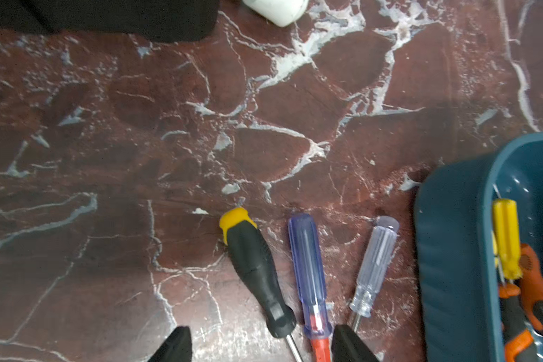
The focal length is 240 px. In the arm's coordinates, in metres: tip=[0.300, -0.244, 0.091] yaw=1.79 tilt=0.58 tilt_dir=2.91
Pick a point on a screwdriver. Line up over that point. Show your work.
Screwdriver: at (249, 251)
Spot straight below the gripper: (232, 281)
Offset right in the picture ≈ 0.006 m
Offset up in the picture ≈ 0.024 m
Picture right, in the arm's axes = (cos(yaw), sin(yaw)) = (cos(1.79), sin(1.79)) = (-0.217, 0.976)
Picture up, in the arm's axes = (-sin(yaw), cos(yaw)) = (-0.976, -0.217)
Move = offset right × picture right + offset up × picture up = 0.006 × (-0.217, 0.976) + 0.024 × (-0.976, -0.217) = (-0.025, 0.001) m
Target = tip + move = (0.300, -0.244) + (-0.025, 0.001) = (0.275, -0.243) m
Distance to move = √((-0.025)² + 0.001²) = 0.025 m
Lined up before moving (within 0.02 m)? 0.025 ≥ 0.02, so no
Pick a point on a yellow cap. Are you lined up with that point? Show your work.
Yellow cap: at (237, 215)
Spot straight below the gripper: (232, 281)
Offset right in the picture ≈ 0.000 m
Offset up in the picture ≈ 0.044 m
Picture right, in the arm's axes = (cos(yaw), sin(yaw)) = (cos(1.79), sin(1.79)) = (-0.217, 0.976)
Picture up, in the arm's axes = (-sin(yaw), cos(yaw)) = (-0.976, -0.217)
Move = offset right × picture right + offset up × picture up = 0.000 × (-0.217, 0.976) + 0.044 × (-0.976, -0.217) = (-0.043, -0.010) m
Target = tip + move = (0.300, -0.244) + (-0.043, -0.010) = (0.257, -0.254) m
Distance to move = √((-0.043)² + (-0.010)²) = 0.044 m
Lined up (within 0.02 m)? 0.044 ≥ 0.02, so no
